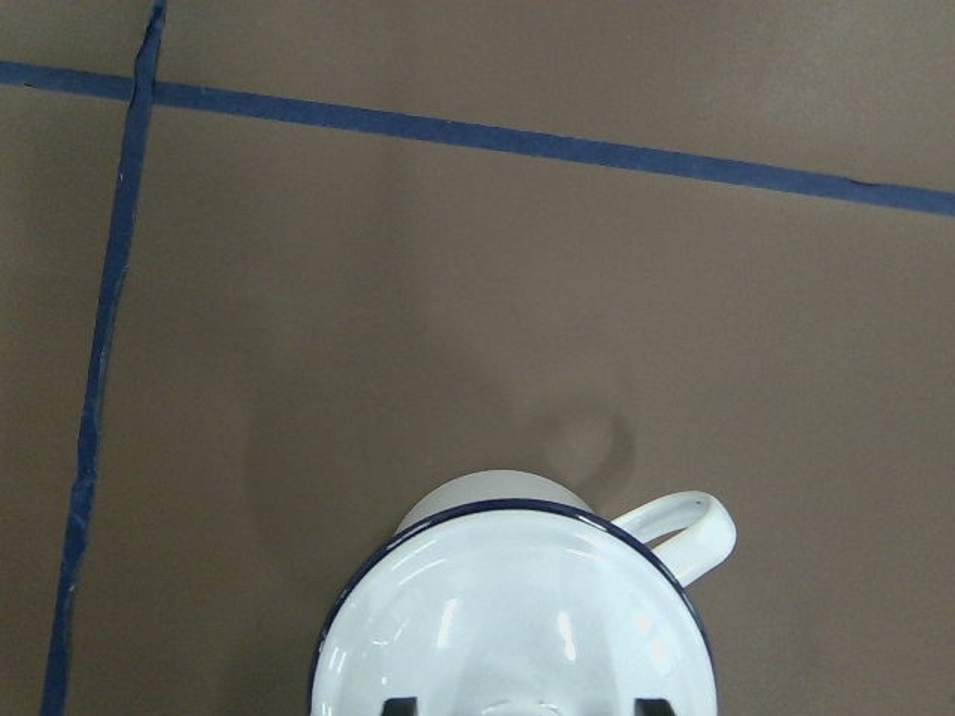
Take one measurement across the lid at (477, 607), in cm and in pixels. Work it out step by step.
True span: about 8.7 cm
Endpoints: (336, 607), (687, 607)
Span in pixels = 687 - 336 = 351 px
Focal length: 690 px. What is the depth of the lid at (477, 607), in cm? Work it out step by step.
Depth = focal length * true span / span in pixels = 690 * 8.7 / 351 = 17.1 cm
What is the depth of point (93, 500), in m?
0.29
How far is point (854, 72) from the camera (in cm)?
28.6
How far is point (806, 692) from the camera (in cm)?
28.7
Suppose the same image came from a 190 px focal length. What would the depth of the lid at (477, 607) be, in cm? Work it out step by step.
Depth = focal length * true span / span in pixels = 190 * 8.7 / 351 = 4.7 cm
